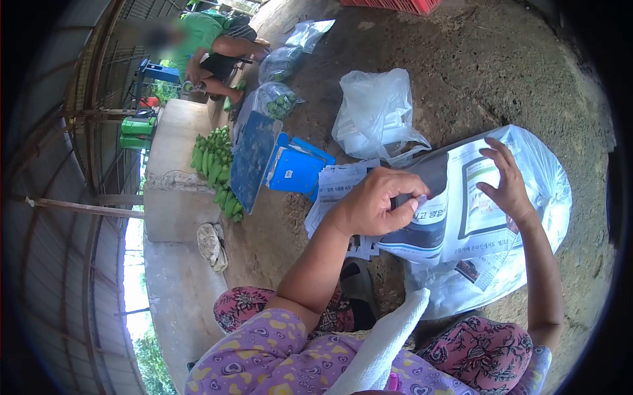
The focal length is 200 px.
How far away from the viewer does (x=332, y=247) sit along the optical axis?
0.869 ft

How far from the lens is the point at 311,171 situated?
0.72 m

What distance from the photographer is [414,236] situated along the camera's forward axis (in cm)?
28.5

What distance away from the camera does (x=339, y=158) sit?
2.368ft

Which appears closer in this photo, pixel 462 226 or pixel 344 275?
pixel 462 226

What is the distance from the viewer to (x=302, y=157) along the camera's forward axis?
667 millimetres

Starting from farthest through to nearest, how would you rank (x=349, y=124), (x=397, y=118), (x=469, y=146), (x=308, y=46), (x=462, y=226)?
(x=308, y=46) > (x=349, y=124) > (x=397, y=118) > (x=462, y=226) > (x=469, y=146)

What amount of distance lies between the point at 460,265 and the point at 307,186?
572 millimetres

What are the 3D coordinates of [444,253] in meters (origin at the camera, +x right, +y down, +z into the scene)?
(0.311, 0.130, 0.395)

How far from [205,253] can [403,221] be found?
71.39 inches

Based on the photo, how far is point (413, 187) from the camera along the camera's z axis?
0.657ft

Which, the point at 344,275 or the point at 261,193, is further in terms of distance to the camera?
the point at 261,193

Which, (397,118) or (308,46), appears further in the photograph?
(308,46)

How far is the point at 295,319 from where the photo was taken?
0.26m

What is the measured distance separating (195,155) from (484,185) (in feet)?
4.93

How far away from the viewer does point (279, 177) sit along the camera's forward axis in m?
0.65

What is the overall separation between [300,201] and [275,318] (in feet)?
2.07

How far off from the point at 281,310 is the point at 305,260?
3.48 inches

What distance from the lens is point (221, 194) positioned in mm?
1326

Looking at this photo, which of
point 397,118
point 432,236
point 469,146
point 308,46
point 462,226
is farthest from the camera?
point 308,46

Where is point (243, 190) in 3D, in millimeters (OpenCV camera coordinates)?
(-232, -27, 641)

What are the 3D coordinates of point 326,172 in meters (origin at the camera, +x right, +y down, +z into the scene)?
(0.046, -0.097, 0.739)

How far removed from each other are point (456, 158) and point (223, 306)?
0.54 meters
